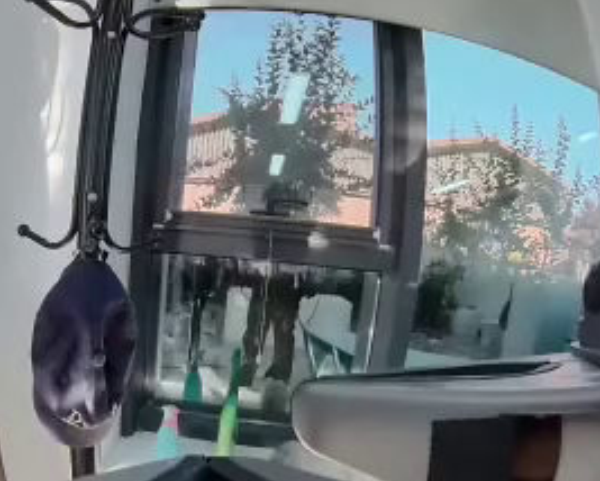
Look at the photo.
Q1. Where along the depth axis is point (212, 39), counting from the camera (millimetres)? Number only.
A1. 1026

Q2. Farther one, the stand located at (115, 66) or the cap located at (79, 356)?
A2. stand

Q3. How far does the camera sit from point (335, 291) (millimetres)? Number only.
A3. 1163

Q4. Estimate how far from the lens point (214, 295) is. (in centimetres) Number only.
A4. 111.4

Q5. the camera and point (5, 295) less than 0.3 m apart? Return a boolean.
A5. False

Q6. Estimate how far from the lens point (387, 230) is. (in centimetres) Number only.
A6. 101.3

